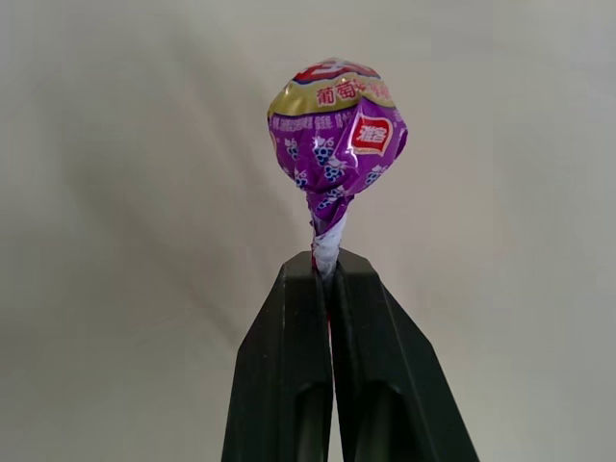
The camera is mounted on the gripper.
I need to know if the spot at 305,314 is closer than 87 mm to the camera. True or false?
True
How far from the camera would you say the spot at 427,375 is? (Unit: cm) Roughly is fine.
Approx. 6 cm
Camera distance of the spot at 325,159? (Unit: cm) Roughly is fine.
Approx. 8 cm
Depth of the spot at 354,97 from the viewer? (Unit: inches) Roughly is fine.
Approx. 3 in
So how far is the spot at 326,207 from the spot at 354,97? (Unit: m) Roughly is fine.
Approx. 0.02 m
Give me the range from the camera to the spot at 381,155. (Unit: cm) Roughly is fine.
Approx. 8 cm
